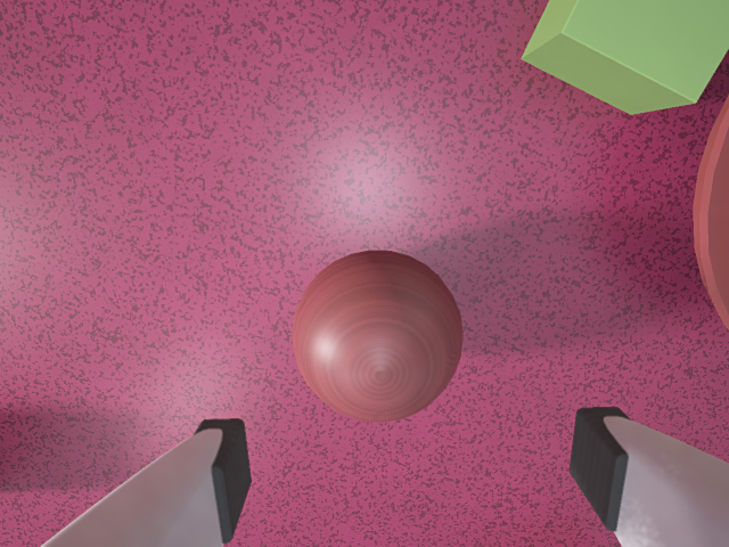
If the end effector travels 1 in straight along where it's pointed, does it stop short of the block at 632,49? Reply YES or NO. YES
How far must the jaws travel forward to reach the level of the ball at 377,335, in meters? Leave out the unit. 0.033
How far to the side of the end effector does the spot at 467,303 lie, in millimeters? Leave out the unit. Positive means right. 39
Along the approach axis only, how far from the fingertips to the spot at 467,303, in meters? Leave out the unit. 0.097
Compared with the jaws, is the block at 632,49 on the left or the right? right
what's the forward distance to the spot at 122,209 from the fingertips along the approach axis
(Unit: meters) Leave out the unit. 0.098
